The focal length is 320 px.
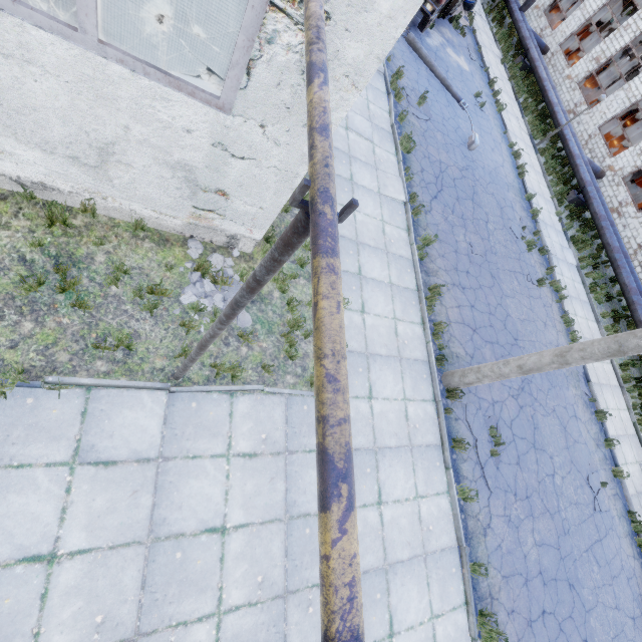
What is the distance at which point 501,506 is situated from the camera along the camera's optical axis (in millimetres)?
7902

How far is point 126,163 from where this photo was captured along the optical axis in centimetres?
438

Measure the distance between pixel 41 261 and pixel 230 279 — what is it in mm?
2745

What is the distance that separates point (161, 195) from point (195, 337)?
7.55 ft

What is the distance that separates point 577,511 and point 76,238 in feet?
46.0

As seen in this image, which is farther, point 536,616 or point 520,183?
point 520,183

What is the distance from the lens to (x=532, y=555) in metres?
7.91

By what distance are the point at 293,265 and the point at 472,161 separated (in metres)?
11.4

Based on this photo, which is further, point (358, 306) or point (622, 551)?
point (622, 551)

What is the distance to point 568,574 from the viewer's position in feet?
27.4

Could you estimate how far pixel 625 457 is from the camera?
39.9 feet

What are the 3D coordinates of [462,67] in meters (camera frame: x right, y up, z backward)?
(7.61, 13.59, -17.22)

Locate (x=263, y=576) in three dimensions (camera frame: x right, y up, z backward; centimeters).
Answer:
(-87, -383, -482)

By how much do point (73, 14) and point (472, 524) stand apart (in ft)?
34.6

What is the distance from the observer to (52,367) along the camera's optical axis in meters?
4.34

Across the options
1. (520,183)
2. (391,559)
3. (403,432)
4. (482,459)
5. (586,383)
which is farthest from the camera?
(520,183)

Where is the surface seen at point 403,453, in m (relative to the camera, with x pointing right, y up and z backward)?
(1.78, -2.86, -6.90)

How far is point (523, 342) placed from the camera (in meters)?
11.0

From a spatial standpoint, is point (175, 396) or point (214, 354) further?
point (214, 354)

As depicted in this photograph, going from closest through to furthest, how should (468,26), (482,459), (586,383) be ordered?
(482,459), (586,383), (468,26)

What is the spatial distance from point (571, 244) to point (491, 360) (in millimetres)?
11598

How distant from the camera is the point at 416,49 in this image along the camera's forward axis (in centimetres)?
1429

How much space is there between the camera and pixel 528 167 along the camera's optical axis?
57.2 feet
